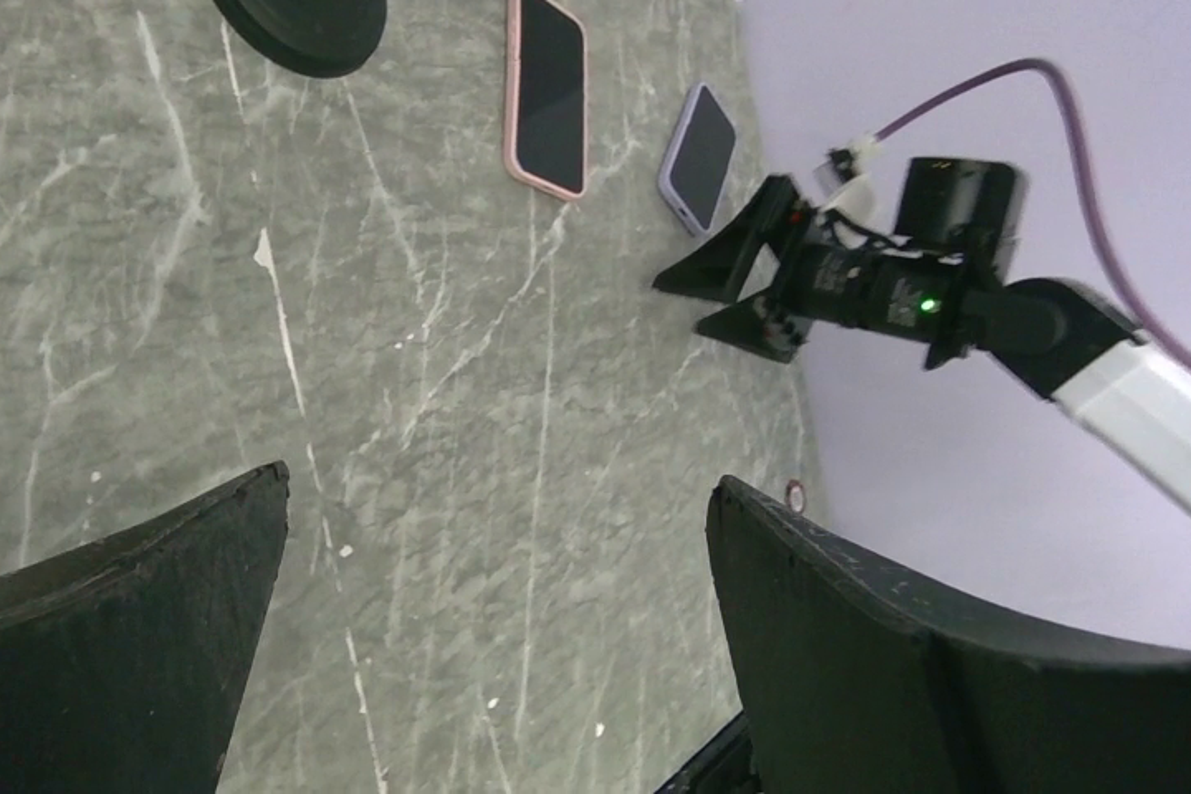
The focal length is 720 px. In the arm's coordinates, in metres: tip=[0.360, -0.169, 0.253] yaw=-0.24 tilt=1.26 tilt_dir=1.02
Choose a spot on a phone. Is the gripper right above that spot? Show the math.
Phone: pixel (545, 114)
Spot straight below the gripper: (145, 529)
Error right in the picture ≈ 0.223 m
Error up in the picture ≈ 0.309 m
Picture right, in the arm's axes = (cos(yaw), sin(yaw)) = (cos(-0.24), sin(-0.24)) = (0.971, -0.238)
Picture up, in the arm's axes = (-sin(yaw), cos(yaw)) = (0.238, 0.971)
Move = error right · picture right + error up · picture up = 0.223 · (0.971, -0.238) + 0.309 · (0.238, 0.971) = (0.290, 0.247) m
New position = tip + move = (0.360, -0.169) + (0.290, 0.247) = (0.650, 0.078) m
Length of the move = √(0.290² + 0.247²) = 0.381 m
Lined up (within 0.02 m)? 0.381 ≥ 0.02, so no
